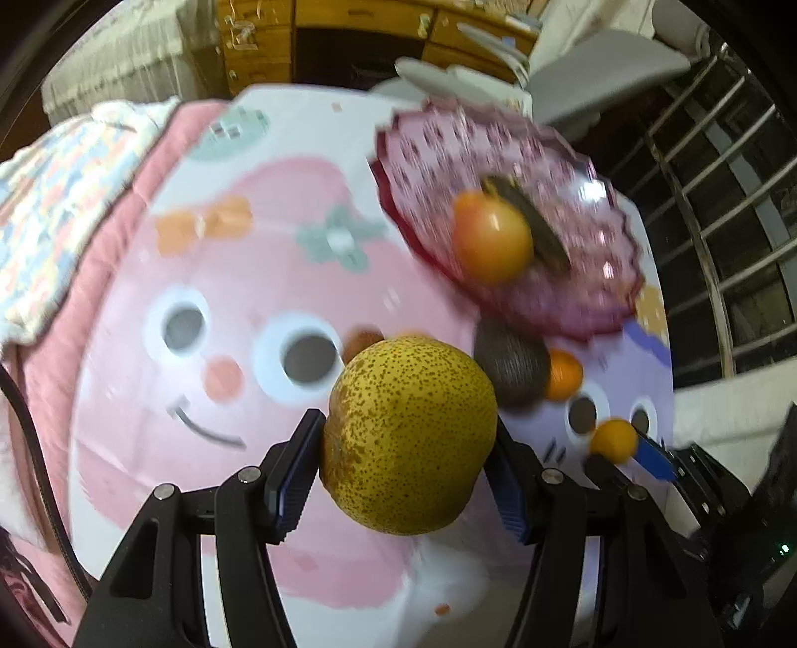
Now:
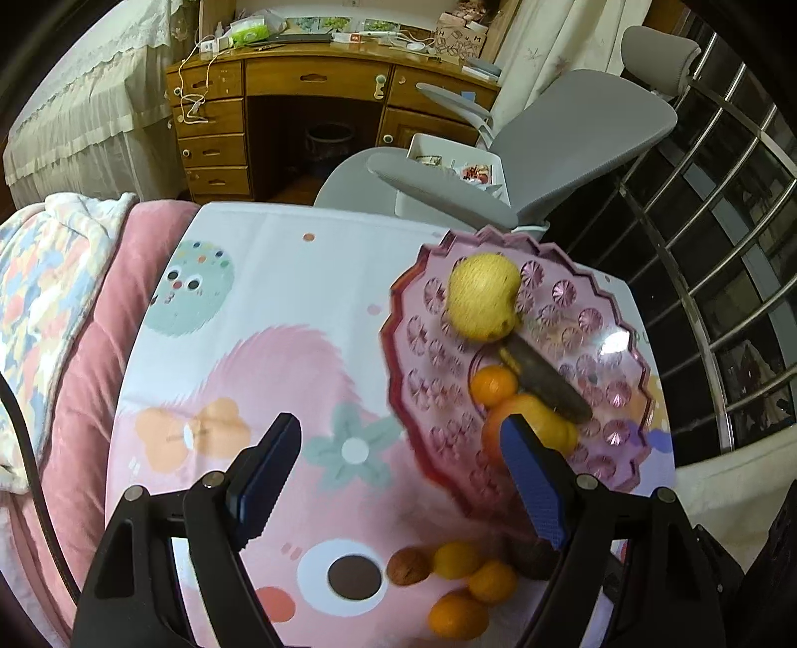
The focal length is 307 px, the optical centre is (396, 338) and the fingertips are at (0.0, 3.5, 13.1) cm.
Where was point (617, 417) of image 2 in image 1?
[604, 282]
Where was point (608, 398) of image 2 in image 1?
[596, 264]
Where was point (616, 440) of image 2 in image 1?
[600, 300]
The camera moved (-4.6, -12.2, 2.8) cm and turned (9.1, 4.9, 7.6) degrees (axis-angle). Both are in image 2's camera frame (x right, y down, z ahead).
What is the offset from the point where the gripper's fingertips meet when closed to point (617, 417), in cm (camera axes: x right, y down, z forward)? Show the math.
Match in image 1: (604, 282)
Lens distortion: too large to triangulate
Depth by eye ≈ 23.7 cm
Right of the camera ≈ 21.6 cm
Down from the camera ≈ 7.8 cm
Offset = (right, down, depth) - fingertips = (21.6, 7.8, 23.7) - (0.0, 3.5, 13.1) = (21.6, 4.3, 10.6) cm
Is that point where the fingertips would close? no
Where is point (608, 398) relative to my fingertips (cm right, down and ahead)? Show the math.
Match in image 1: (596, 264)
Lens distortion: too large to triangulate
Depth by eye ≈ 25.4 cm
Right of the camera ≈ 21.6 cm
Down from the camera ≈ 6.1 cm
Offset = (right, down, depth) - fingertips = (21.6, 6.1, 25.4) - (0.0, 3.5, 13.1) = (21.6, 2.6, 12.3) cm
Is that point where the fingertips would close? no
